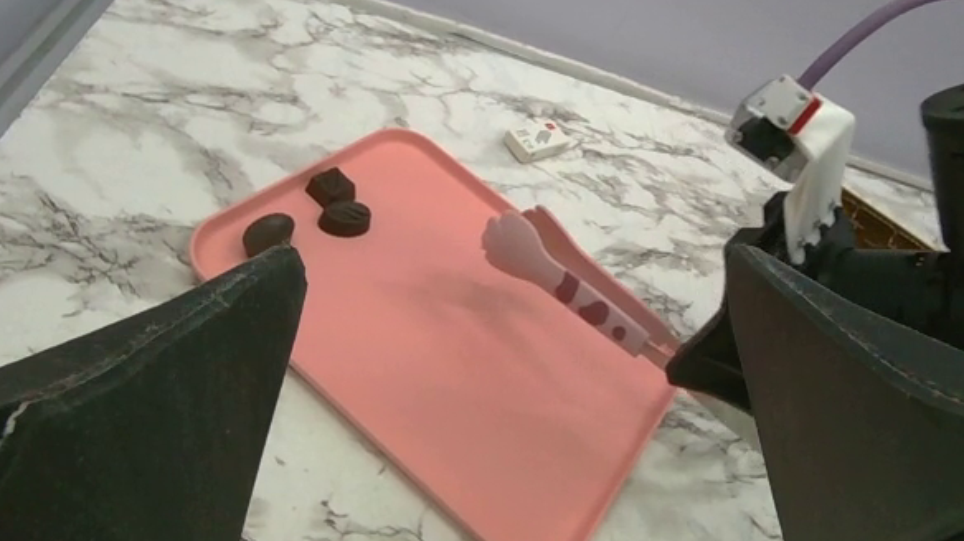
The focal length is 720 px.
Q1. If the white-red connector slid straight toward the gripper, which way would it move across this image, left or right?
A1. left

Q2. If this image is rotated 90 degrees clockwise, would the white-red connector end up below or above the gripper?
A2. below

